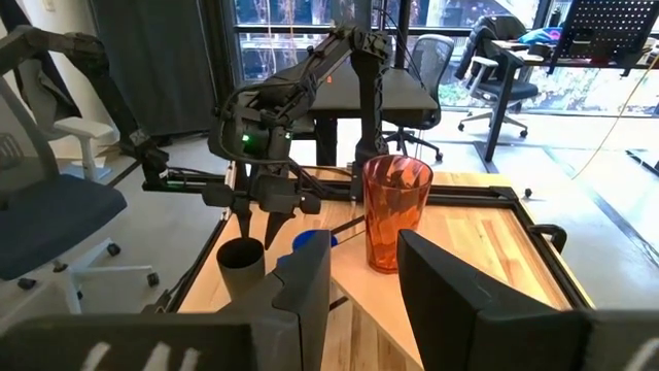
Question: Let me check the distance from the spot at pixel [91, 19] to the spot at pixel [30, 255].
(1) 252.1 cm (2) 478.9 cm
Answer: 1

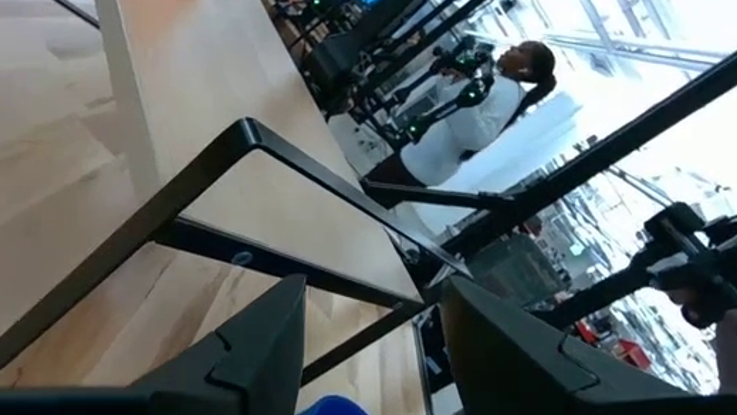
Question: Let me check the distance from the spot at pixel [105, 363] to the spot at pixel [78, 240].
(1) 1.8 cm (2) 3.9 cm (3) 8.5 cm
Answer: 3

